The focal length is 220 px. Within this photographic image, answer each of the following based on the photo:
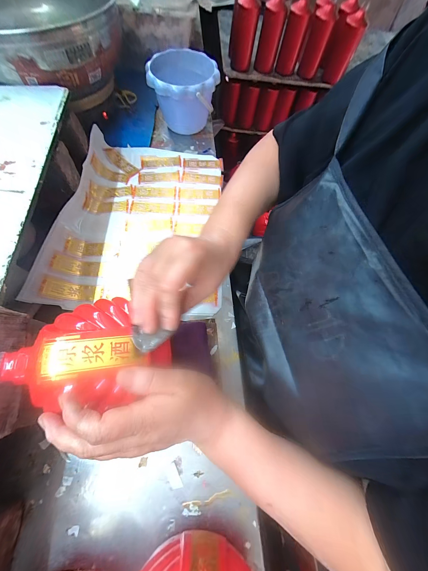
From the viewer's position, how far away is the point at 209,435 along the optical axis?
217 mm

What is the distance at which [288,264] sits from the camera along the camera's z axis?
0.760 feet

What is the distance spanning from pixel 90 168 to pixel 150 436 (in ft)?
1.611

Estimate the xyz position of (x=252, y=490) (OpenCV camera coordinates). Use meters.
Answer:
(0.038, 0.204, 0.217)

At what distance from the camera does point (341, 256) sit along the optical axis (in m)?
0.188

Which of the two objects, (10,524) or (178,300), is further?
(10,524)

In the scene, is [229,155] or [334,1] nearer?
[334,1]

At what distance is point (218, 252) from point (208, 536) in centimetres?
31.7

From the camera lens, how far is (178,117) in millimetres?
522

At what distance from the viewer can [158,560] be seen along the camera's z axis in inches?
8.69

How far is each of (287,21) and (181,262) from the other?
1.222 meters

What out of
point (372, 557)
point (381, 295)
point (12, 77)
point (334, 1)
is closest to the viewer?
point (381, 295)

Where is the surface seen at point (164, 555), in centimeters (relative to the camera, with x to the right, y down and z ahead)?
(-5.1, 27.6, 22.4)

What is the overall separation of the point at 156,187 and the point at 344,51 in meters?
1.131

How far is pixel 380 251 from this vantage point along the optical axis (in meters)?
0.167

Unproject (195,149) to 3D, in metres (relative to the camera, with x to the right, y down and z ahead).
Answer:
(-0.045, -0.337, 0.540)

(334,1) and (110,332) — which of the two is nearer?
(110,332)

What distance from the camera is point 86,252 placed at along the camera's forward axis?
0.403 m

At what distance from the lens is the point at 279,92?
3.317ft

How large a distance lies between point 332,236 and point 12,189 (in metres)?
0.398

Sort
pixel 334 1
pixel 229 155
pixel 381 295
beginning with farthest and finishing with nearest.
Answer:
1. pixel 229 155
2. pixel 334 1
3. pixel 381 295

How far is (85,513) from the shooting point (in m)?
0.269

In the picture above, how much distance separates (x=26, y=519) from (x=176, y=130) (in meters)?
0.751
